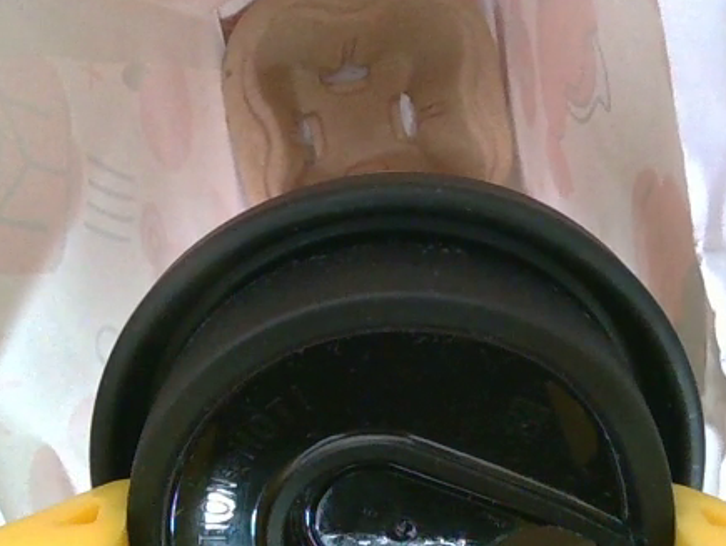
Question: What's the z-distance of the surface at (499, 441) from the camera?
[A] 8 centimeters
[B] 4 centimeters
[C] 3 centimeters
[D] 14 centimeters
Answer: [A]

Question: how far away is the surface at (398, 356) from the camera in this shot
[A] 4 centimeters
[B] 13 centimeters
[C] 3 centimeters
[D] 8 centimeters
Answer: [D]

Question: Is the surface at (342, 236) more distant from the camera than 20 centimeters?
[A] Yes
[B] No
Answer: [B]

Question: Could you estimate how far the surface at (146, 461) is from the camera?
[A] 19 centimeters
[B] 12 centimeters
[C] 8 centimeters
[D] 30 centimeters
Answer: [C]

Question: i need the depth for the surface at (610, 403)
[A] 7 centimeters
[B] 4 centimeters
Answer: [A]

Question: Estimate depth: the surface at (611, 359).
[A] 25 centimeters
[B] 11 centimeters
[C] 17 centimeters
[D] 7 centimeters
Answer: [D]

Question: If I drew a straight line from the surface at (446, 396) to the surface at (611, 359), how long would it be?
[A] 7 centimeters
[B] 13 centimeters
[C] 2 centimeters
[D] 4 centimeters
Answer: [C]

